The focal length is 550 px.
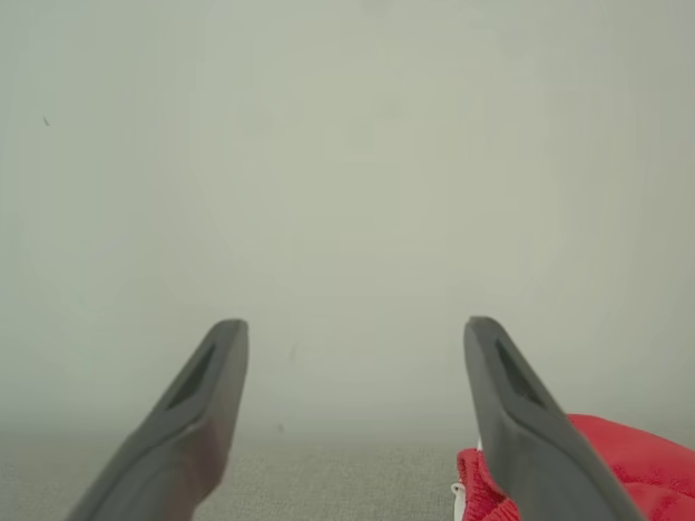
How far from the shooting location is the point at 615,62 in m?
0.384

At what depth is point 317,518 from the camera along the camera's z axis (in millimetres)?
288

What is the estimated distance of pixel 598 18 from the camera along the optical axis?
37.4 cm

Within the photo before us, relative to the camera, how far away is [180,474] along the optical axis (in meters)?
0.075

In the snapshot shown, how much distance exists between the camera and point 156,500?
0.070 metres

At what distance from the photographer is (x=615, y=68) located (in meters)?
0.385

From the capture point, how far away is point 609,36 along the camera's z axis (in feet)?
1.239

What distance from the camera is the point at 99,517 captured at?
0.215 ft
